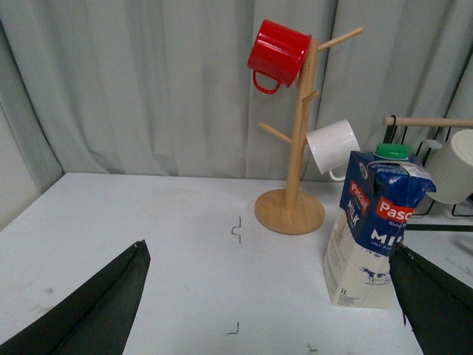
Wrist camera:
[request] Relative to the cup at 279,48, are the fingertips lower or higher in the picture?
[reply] lower
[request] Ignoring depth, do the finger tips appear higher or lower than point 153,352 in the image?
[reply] higher
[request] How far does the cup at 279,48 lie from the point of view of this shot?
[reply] around 36.8 cm
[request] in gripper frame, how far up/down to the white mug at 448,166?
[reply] down: 12.6 cm
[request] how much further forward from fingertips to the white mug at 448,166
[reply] around 30.4 cm
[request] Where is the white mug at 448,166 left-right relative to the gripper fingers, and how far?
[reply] right: 30.4 cm
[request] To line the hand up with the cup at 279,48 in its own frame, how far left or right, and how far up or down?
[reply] right: 4.6 cm and up: 3.0 cm
